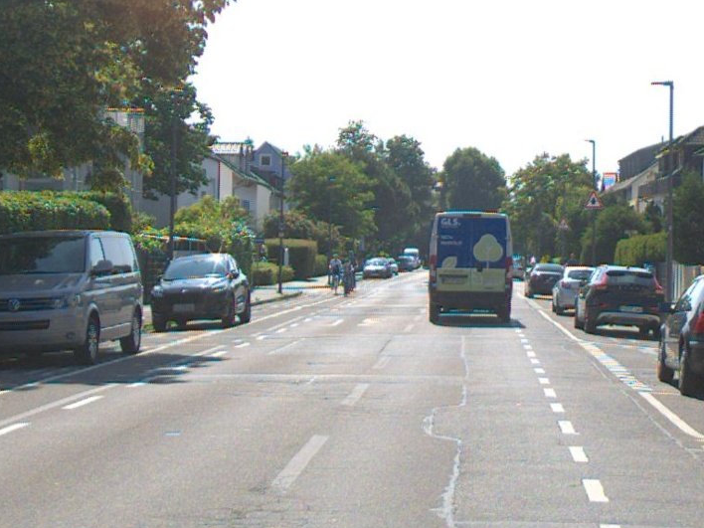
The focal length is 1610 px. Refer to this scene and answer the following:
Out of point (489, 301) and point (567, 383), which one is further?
point (489, 301)

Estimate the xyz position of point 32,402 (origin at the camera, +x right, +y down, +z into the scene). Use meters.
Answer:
(-3.34, 1.38, 17.01)

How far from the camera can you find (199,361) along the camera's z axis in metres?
23.9

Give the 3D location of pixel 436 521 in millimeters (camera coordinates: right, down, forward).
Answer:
(492, 1429, 9340)

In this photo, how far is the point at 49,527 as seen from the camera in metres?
9.10

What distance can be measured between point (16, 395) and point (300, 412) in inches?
157

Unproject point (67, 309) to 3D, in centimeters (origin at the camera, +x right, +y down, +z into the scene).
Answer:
(-405, 63, 2318)

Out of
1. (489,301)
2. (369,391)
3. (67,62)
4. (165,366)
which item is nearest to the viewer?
(369,391)

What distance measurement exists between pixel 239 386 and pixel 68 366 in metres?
5.08

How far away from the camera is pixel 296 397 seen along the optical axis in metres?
17.4

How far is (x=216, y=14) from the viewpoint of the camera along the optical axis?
3087cm

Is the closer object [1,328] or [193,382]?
[193,382]

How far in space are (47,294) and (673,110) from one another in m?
21.8

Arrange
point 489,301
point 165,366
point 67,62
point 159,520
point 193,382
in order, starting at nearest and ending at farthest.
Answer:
point 159,520 < point 193,382 < point 165,366 < point 67,62 < point 489,301

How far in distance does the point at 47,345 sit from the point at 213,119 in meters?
57.3

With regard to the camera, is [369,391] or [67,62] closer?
[369,391]

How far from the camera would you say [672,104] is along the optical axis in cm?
4045

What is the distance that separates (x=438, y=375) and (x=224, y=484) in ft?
33.0

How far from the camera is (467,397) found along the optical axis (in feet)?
57.9

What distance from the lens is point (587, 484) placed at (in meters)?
11.0

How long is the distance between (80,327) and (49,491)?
42.8ft

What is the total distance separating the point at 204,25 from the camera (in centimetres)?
3109

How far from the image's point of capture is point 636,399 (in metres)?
18.0
